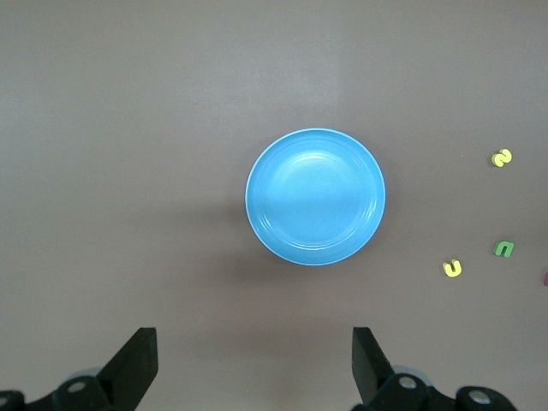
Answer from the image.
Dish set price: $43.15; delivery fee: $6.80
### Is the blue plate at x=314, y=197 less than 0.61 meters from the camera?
yes

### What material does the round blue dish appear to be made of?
It appears to be made of smooth, shiny plastic.

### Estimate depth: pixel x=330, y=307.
0.525 meters

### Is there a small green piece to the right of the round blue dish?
Yes, a small green piece lies to the right of the dish.

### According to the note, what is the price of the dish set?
The dish set is priced at $43.15.

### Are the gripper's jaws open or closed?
They are open.

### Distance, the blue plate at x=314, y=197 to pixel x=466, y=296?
0.295 meters

